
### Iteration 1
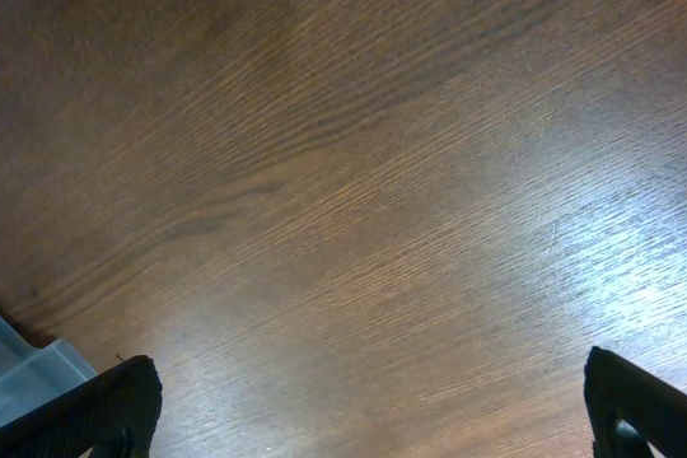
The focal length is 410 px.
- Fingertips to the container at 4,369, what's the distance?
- About 32.5 cm straight-line.

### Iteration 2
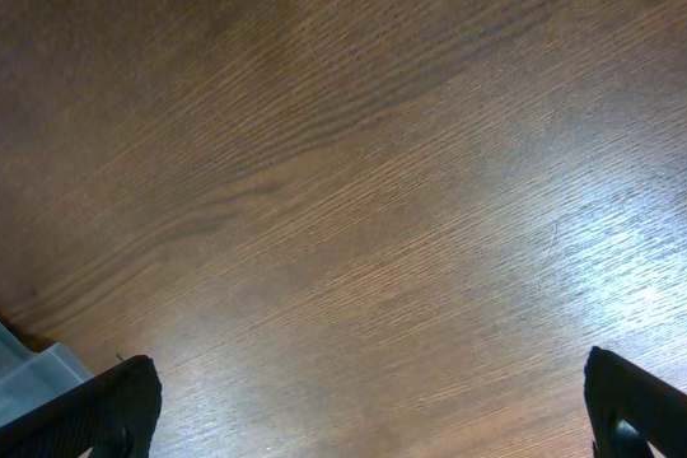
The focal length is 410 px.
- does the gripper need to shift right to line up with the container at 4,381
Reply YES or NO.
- NO

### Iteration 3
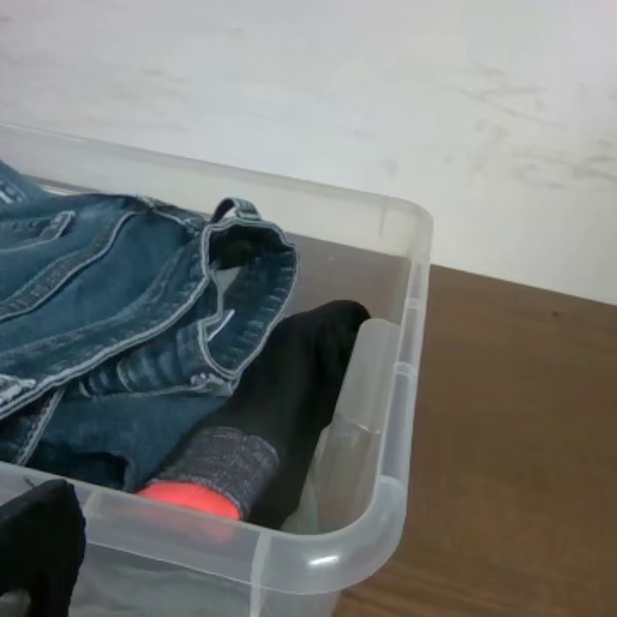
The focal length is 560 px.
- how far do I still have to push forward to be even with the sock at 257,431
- About 11.5 cm along the axis.
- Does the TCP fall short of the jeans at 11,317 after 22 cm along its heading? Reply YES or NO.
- NO
